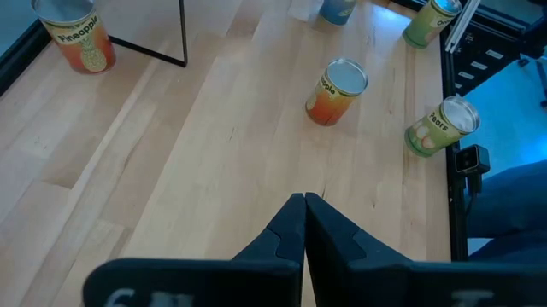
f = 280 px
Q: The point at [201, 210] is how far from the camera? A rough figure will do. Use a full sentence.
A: In camera coordinates, the point at [201, 210] has a depth of 0.38 meters.
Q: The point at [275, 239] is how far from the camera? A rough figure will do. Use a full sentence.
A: In camera coordinates, the point at [275, 239] has a depth of 0.07 meters.
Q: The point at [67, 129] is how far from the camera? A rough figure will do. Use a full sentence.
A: In camera coordinates, the point at [67, 129] has a depth of 0.38 meters.
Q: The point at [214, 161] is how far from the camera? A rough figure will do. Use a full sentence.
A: In camera coordinates, the point at [214, 161] has a depth of 0.42 meters.
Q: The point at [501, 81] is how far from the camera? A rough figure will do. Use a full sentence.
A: In camera coordinates, the point at [501, 81] has a depth of 2.10 meters.
